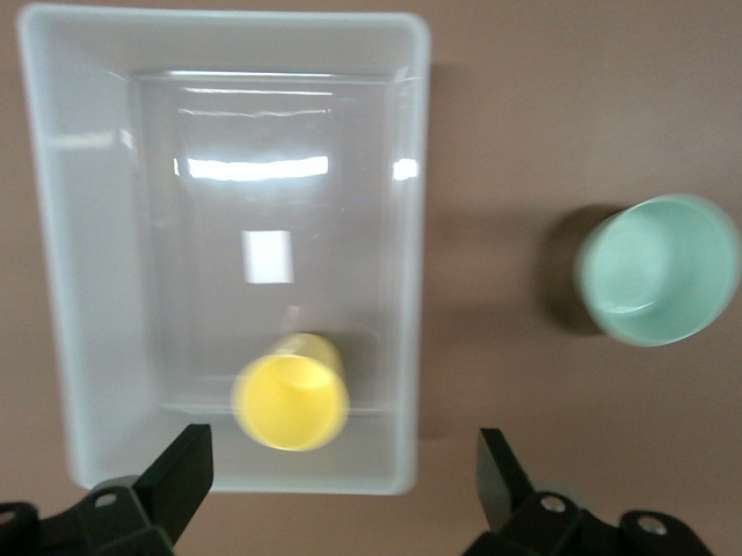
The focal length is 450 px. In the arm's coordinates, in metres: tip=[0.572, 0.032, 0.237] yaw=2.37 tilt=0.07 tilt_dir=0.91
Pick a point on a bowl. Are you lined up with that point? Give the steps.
Bowl: at (660, 270)
Going straight down, the gripper lands at: (361, 311)
Error right in the picture ~ 0.268 m
Error up in the picture ~ 0.032 m
Picture right, in the arm's axes = (cos(yaw), sin(yaw)) = (cos(2.37), sin(2.37)) = (-0.717, 0.697)
Picture up, in the arm's axes = (-sin(yaw), cos(yaw)) = (-0.697, -0.717)
Move = error right * picture right + error up * picture up = 0.268 * (-0.717, 0.697) + 0.032 * (-0.697, -0.717) = (-0.214, 0.164) m
New position = tip + move = (0.572, 0.032) + (-0.214, 0.164) = (0.358, 0.196) m
Length of the move = sqrt((-0.214)**2 + 0.164**2) = 0.270 m
Lined up (within 0.02 m)? 0.270 >= 0.02, so no
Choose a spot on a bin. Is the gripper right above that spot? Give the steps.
Bin: at (99, 257)
Going straight down, the gripper lands at: (361, 311)
Error right in the picture ~ -0.195 m
Error up in the picture ~ 0.057 m
Picture right, in the arm's axes = (cos(yaw), sin(yaw)) = (cos(2.37), sin(2.37)) = (-0.717, 0.697)
Picture up, in the arm's axes = (-sin(yaw), cos(yaw)) = (-0.697, -0.717)
Move = error right * picture right + error up * picture up = -0.195 * (-0.717, 0.697) + 0.057 * (-0.697, -0.717) = (0.100, -0.177) m
New position = tip + move = (0.572, 0.032) + (0.100, -0.177) = (0.672, -0.145) m
Length of the move = sqrt(0.100**2 + (-0.177)**2) = 0.203 m
Lined up (within 0.02 m)? 0.203 >= 0.02, so no
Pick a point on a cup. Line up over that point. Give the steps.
Cup: at (291, 401)
Going straight down, the gripper lands at: (361, 311)
Error right in the picture ~ -0.058 m
Error up in the picture ~ -0.065 m
Picture right, in the arm's axes = (cos(yaw), sin(yaw)) = (cos(2.37), sin(2.37)) = (-0.717, 0.697)
Picture up, in the arm's axes = (-sin(yaw), cos(yaw)) = (-0.697, -0.717)
Move = error right * picture right + error up * picture up = -0.058 * (-0.717, 0.697) + (-0.065) * (-0.697, -0.717) = (0.087, 0.006) m
New position = tip + move = (0.572, 0.032) + (0.087, 0.006) = (0.659, 0.038) m
Length of the move = sqrt(0.087**2 + 0.006**2) = 0.087 m
Lined up already (within 0.02 m)? 0.087 >= 0.02, so no
